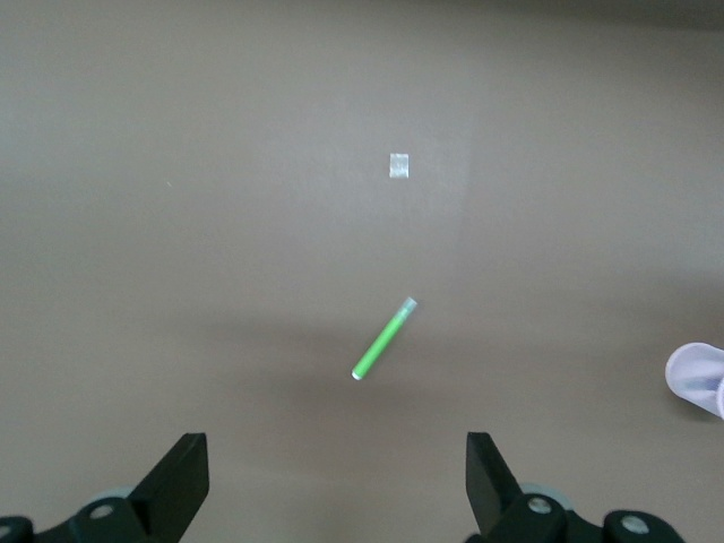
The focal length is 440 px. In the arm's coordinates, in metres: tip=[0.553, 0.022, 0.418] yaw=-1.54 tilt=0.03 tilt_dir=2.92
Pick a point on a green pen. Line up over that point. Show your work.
Green pen: pixel (396, 322)
Where the gripper would land: (360, 285)
Offset right in the picture ≈ 0.046 m
Offset up in the picture ≈ -0.050 m
Picture right, in the arm's axes = (cos(yaw), sin(yaw)) = (cos(-1.54), sin(-1.54)) = (0.031, -1.000)
Picture up, in the arm's axes = (-sin(yaw), cos(yaw)) = (1.000, 0.031)
Move = offset right × picture right + offset up × picture up = 0.046 × (0.031, -1.000) + (-0.050) × (1.000, 0.031) = (-0.049, -0.048) m
Goal = tip + move = (0.553, 0.022) + (-0.049, -0.048) = (0.504, -0.026) m
Length of the move = √((-0.049)² + (-0.048)²) = 0.069 m
Lined up to begin with (within 0.02 m)? 0.069 ≥ 0.02, so no
